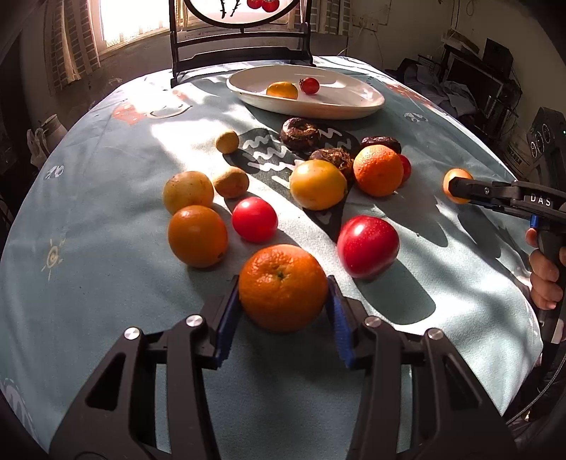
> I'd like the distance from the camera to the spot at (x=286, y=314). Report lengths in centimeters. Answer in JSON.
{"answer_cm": 9.1}
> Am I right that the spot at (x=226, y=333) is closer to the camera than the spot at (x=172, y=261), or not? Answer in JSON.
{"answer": true}
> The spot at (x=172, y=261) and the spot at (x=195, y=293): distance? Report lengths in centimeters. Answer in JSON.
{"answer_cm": 3.0}
